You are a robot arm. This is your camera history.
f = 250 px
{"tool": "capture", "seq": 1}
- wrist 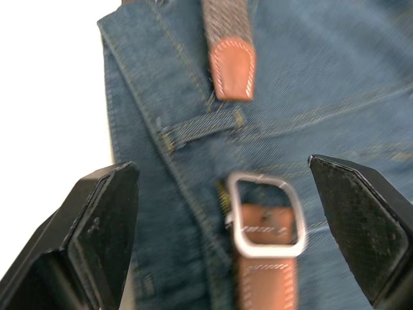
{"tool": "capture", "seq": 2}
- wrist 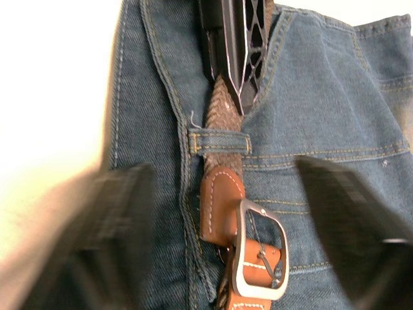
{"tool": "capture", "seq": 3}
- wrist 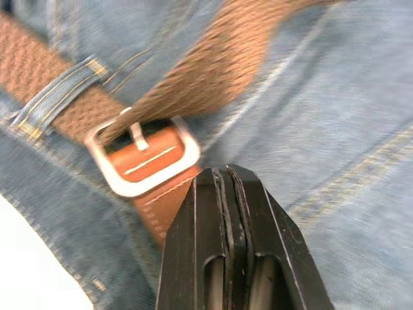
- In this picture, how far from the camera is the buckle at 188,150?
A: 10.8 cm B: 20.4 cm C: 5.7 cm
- A
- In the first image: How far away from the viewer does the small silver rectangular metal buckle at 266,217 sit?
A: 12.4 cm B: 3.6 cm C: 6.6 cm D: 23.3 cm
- A
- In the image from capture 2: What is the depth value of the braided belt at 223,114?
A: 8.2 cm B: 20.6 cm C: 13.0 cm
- C
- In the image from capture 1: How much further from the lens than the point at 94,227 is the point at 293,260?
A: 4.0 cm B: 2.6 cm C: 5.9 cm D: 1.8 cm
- C
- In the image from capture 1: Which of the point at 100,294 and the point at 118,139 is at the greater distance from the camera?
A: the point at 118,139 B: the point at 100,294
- A
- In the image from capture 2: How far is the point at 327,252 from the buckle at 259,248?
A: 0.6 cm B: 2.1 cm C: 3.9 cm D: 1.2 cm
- C
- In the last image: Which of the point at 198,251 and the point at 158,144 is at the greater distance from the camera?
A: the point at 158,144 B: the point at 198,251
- A
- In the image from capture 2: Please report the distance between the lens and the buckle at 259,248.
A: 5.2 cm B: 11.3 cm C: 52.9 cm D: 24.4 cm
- B
